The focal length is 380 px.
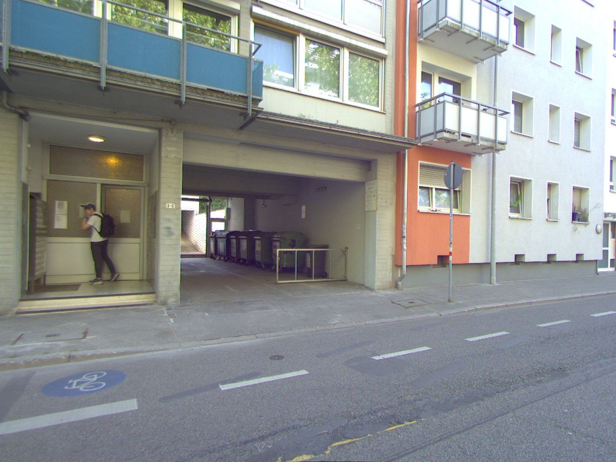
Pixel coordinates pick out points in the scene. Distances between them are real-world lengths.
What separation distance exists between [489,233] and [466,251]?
100cm

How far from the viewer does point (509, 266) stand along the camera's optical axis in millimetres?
12482

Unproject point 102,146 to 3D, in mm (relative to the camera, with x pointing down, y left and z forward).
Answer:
(-1945, 4875, 9425)

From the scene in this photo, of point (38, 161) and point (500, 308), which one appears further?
point (38, 161)

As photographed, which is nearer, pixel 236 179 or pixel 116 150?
pixel 116 150

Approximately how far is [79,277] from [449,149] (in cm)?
1020

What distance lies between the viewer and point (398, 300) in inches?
334

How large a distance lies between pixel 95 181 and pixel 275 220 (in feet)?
27.1

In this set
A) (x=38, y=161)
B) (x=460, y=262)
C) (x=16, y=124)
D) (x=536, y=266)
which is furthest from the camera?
(x=536, y=266)

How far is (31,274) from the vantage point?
343 inches

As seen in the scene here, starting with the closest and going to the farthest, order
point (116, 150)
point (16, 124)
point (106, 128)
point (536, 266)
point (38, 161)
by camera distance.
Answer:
point (16, 124)
point (106, 128)
point (38, 161)
point (116, 150)
point (536, 266)

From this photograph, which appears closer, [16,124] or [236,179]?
[16,124]

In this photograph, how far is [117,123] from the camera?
756 cm

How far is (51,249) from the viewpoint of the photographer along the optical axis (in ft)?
29.5

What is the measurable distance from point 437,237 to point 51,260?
31.8 ft

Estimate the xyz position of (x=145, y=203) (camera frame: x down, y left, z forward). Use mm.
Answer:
(-658, 4020, 9728)

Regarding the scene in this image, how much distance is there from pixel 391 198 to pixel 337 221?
7.51ft

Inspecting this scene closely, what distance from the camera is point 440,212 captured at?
10.8m

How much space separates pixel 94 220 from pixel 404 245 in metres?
7.51

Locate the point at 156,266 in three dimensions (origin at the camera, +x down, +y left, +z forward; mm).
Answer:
(677, 2935, 7616)

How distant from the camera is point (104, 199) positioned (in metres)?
9.62

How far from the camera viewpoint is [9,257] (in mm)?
6643

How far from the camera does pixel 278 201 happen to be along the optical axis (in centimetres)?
1554
